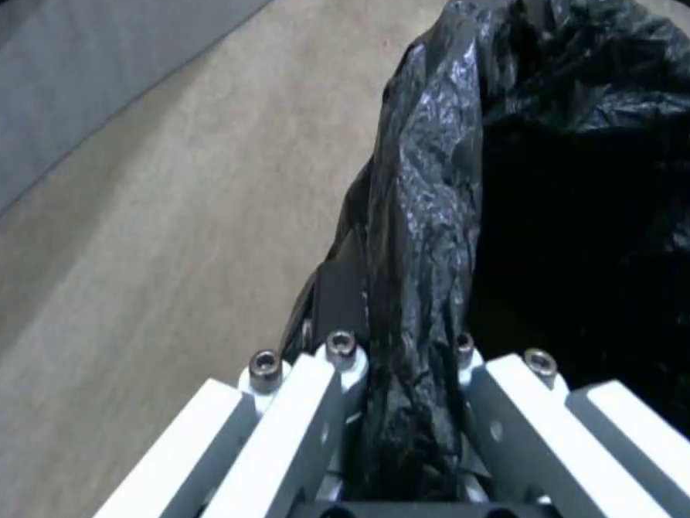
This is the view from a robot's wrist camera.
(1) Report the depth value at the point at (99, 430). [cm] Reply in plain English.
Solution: 38 cm, roughly.
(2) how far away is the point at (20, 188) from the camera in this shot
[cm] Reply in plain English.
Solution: That's 45 cm.
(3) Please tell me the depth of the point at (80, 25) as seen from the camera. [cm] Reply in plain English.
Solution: Somewhere near 43 cm.
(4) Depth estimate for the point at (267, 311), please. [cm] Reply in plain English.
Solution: Estimated at 48 cm.
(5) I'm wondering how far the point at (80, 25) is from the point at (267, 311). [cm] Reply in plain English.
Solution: Straight line: 33 cm.
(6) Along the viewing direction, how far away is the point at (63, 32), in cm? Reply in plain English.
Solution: It's about 42 cm away.
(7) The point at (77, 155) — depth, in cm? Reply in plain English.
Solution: Close to 50 cm.
